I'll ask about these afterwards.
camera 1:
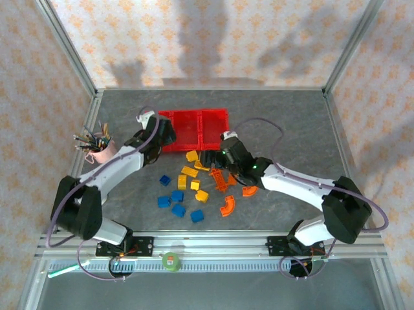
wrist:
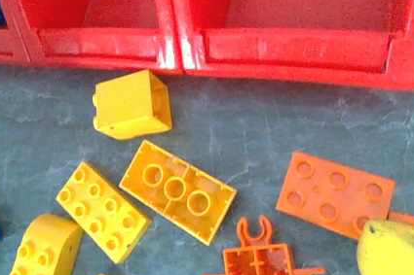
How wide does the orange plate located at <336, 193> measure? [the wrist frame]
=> 3.2 centimeters
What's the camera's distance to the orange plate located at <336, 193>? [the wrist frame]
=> 18.3 centimeters
